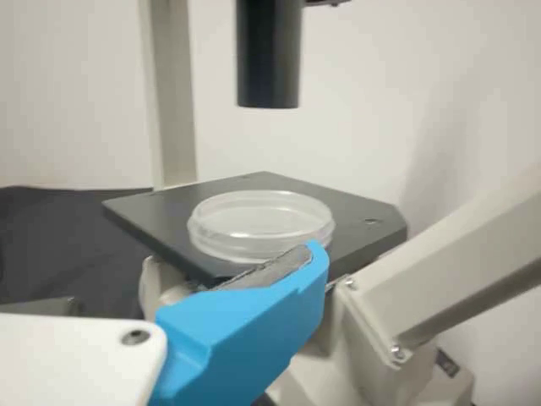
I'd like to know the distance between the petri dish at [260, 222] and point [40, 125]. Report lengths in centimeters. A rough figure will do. About 87 cm, straight-line.
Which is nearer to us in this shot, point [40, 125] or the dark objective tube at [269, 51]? That would be the dark objective tube at [269, 51].
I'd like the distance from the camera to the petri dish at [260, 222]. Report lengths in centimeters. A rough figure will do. 24 cm or so.
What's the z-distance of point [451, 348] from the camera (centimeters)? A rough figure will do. I'd estimate 35 cm.
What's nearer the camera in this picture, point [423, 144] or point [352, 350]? Point [352, 350] is closer to the camera.
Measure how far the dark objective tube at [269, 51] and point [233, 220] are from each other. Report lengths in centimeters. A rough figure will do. About 11 cm, straight-line.
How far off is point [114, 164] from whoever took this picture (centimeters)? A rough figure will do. Somewhere near 93 cm.
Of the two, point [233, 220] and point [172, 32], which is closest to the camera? Point [233, 220] sits closer.
